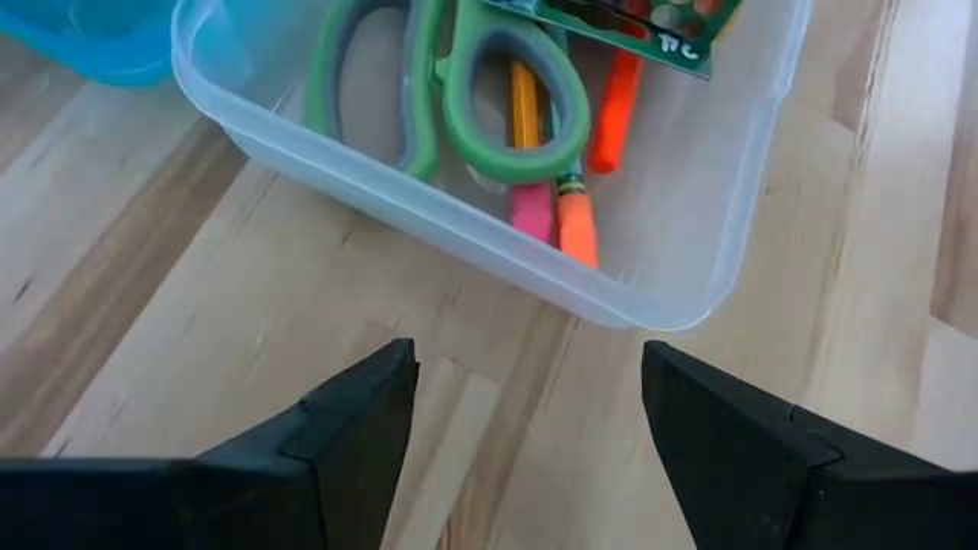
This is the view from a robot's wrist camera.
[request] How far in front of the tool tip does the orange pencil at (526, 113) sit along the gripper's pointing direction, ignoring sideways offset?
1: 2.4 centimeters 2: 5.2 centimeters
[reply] 2
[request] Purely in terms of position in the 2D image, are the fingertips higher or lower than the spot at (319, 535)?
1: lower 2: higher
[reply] 2
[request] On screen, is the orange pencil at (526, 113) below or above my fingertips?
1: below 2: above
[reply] 2
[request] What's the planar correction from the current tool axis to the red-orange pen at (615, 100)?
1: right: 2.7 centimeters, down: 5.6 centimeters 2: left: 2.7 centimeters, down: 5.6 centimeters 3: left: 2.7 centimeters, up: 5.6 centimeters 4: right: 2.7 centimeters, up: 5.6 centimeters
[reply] 4
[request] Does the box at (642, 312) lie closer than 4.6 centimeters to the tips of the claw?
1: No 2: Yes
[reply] 2
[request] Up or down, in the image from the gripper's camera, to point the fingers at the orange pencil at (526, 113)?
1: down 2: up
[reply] 2
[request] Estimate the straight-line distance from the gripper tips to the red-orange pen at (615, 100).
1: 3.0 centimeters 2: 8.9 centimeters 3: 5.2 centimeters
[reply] 2
